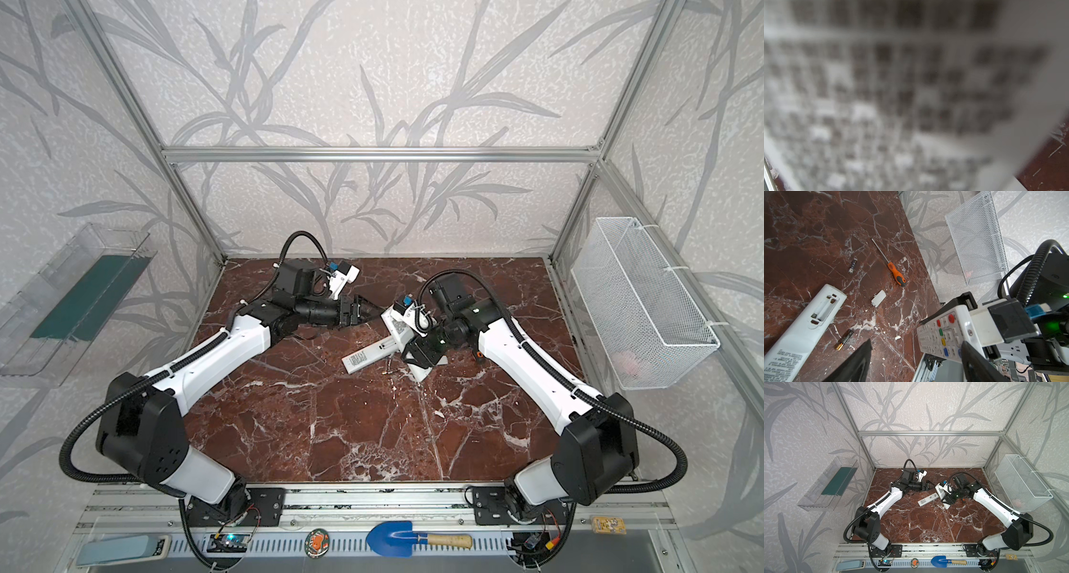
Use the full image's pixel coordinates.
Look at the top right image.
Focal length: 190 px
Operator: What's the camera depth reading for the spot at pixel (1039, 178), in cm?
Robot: 25.9
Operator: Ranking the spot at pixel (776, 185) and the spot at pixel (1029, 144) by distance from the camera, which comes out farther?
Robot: spot at pixel (776, 185)
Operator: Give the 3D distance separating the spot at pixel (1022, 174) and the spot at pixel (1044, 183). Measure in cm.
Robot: 2.4
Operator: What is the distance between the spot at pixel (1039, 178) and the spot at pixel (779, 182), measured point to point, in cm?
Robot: 37.1
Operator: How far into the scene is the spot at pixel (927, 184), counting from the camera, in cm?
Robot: 5.1
